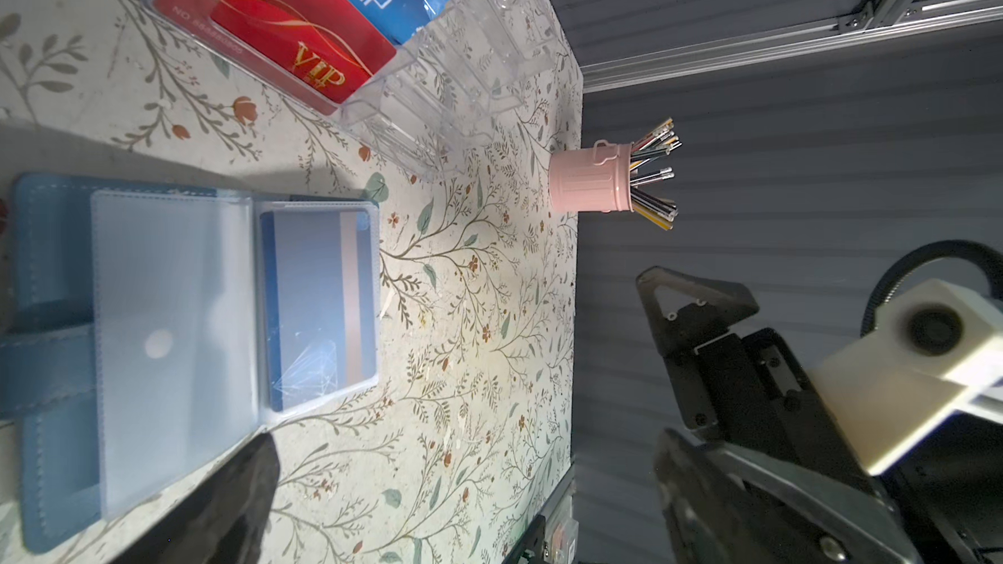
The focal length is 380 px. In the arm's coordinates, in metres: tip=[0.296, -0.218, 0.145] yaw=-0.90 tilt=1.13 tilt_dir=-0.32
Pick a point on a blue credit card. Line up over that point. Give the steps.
Blue credit card: at (320, 307)
Where the gripper would land: (213, 384)
Offset right in the image ≈ 0.046 m
Offset up in the image ≈ 0.024 m
Image right, in the arm's axes = (cos(yaw), sin(yaw)) = (cos(-0.90), sin(-0.90)) = (0.622, -0.783)
Image up, in the arm's axes = (-sin(yaw), cos(yaw)) = (0.783, 0.622)
Move = offset right * image right + offset up * image up = 0.046 * (0.622, -0.783) + 0.024 * (0.783, 0.622) = (0.047, -0.021) m
New position = tip + move = (0.296, -0.218) + (0.047, -0.021) = (0.343, -0.239) m
Length of the move = sqrt(0.047^2 + (-0.021)^2) = 0.051 m
Lined up already (within 0.02 m)? 0.051 >= 0.02, so no
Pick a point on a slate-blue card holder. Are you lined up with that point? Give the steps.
Slate-blue card holder: at (55, 307)
Where the gripper would land: (213, 384)
Offset right in the image ≈ -0.045 m
Offset up in the image ≈ 0.033 m
Image right, in the arm's axes = (cos(yaw), sin(yaw)) = (cos(-0.90), sin(-0.90)) = (0.622, -0.783)
Image up, in the arm's axes = (-sin(yaw), cos(yaw)) = (0.783, 0.622)
Move = offset right * image right + offset up * image up = -0.045 * (0.622, -0.783) + 0.033 * (0.783, 0.622) = (-0.002, 0.056) m
New position = tip + move = (0.296, -0.218) + (-0.002, 0.056) = (0.294, -0.162) m
Length of the move = sqrt((-0.002)^2 + 0.056^2) = 0.056 m
Lined up (within 0.02 m)? 0.056 >= 0.02, so no
